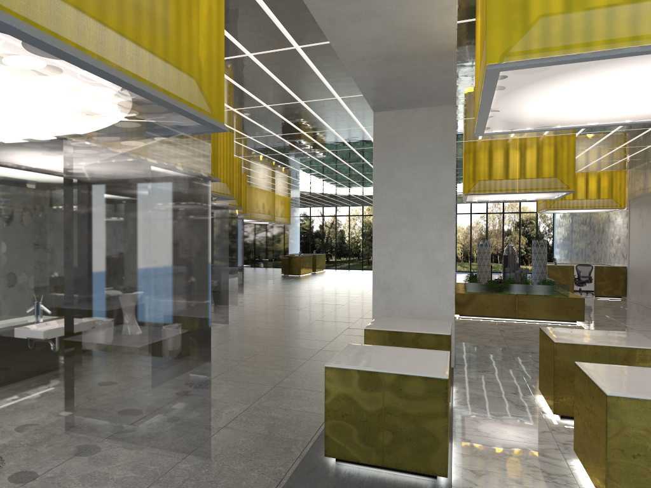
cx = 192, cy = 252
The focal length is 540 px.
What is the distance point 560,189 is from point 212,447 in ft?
51.5

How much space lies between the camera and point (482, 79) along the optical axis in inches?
225

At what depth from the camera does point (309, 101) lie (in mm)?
12916

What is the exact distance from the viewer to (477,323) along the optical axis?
17.1 meters

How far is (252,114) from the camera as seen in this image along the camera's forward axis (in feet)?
46.4

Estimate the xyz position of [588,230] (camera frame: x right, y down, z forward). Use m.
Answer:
(23.37, -1.30, 32.12)

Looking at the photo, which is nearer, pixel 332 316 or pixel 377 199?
pixel 377 199

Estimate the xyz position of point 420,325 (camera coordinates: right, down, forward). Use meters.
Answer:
(3.86, 1.24, 9.24)

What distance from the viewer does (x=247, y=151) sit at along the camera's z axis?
20012 millimetres

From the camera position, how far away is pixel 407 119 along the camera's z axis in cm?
1141

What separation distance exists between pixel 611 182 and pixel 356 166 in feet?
40.2

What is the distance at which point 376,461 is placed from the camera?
235 inches

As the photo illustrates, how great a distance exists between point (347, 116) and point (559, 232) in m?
35.8

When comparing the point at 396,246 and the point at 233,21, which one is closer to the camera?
the point at 233,21

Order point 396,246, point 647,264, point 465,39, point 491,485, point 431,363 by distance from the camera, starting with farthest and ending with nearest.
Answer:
point 647,264
point 396,246
point 465,39
point 431,363
point 491,485

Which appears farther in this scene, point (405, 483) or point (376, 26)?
point (376, 26)

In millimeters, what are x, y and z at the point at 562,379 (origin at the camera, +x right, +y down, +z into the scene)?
(5244, 1803, 7714)

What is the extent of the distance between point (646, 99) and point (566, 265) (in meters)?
23.5

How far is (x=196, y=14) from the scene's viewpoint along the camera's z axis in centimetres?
567

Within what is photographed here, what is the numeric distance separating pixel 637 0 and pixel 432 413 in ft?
13.6

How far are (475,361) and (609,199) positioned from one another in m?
19.5

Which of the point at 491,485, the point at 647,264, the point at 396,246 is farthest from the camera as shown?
the point at 647,264

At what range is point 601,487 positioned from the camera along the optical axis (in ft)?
17.2
